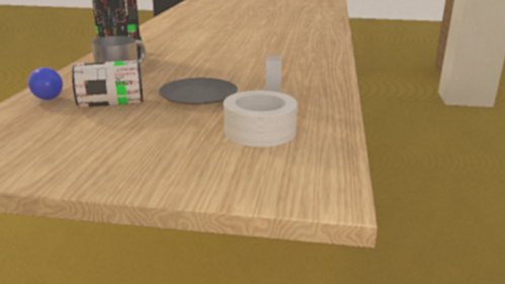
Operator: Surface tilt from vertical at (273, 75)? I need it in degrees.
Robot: 0
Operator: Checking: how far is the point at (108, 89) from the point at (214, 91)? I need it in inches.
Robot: 8
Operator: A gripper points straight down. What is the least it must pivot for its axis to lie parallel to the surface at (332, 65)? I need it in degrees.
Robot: 90
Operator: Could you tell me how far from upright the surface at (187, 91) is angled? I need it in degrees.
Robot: 89
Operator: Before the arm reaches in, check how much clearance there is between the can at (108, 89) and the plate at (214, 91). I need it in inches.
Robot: 1
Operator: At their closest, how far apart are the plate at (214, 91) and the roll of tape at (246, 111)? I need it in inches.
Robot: 3
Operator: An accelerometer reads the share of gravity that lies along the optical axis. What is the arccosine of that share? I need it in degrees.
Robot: 65
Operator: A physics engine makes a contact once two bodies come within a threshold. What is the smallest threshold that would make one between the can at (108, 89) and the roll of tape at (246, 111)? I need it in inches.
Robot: 6
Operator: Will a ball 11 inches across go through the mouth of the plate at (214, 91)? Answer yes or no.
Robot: No.
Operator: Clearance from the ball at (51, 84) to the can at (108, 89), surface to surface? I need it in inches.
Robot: 1
